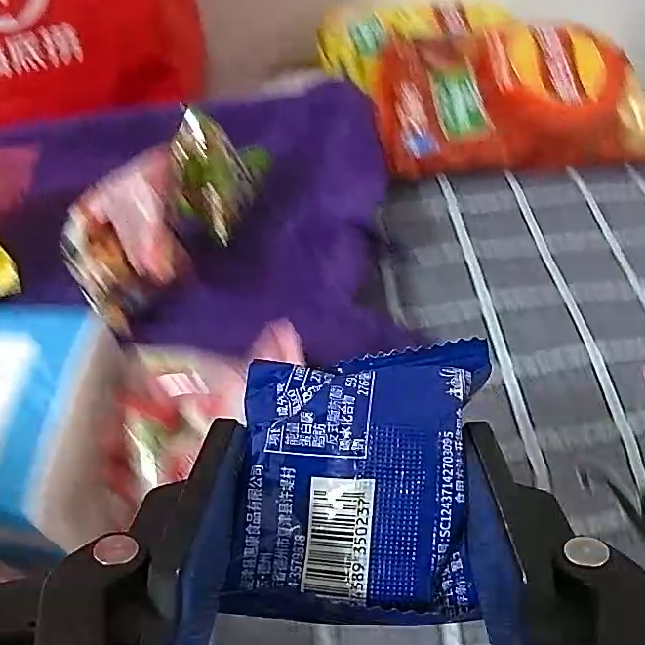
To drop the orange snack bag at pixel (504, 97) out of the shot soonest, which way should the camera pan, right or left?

Left.

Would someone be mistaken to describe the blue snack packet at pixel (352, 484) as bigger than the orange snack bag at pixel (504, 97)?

Yes.

